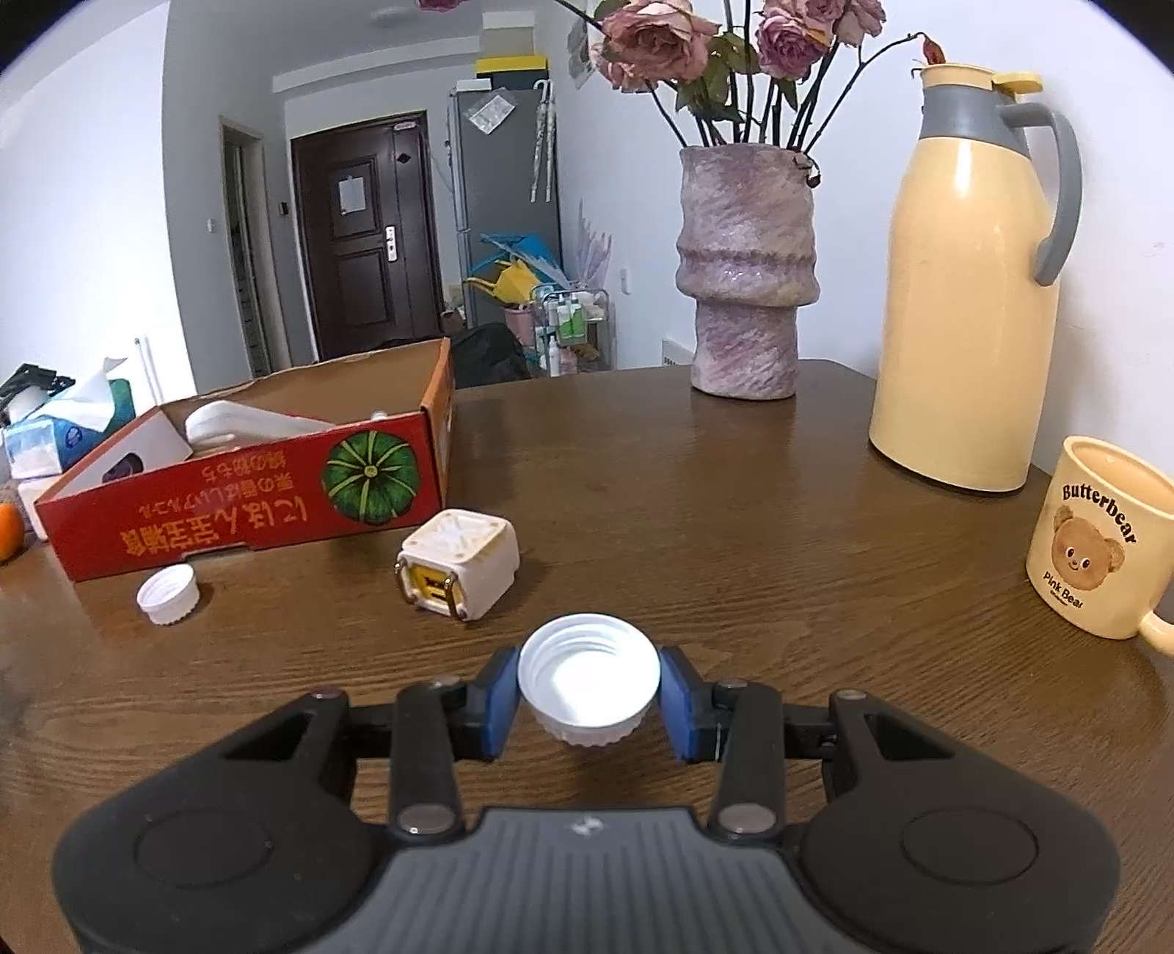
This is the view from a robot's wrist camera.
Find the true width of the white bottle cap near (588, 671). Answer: 0.032 m
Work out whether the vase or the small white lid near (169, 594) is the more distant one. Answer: the vase
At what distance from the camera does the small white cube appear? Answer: 0.226 m
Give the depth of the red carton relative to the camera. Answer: 0.294 m
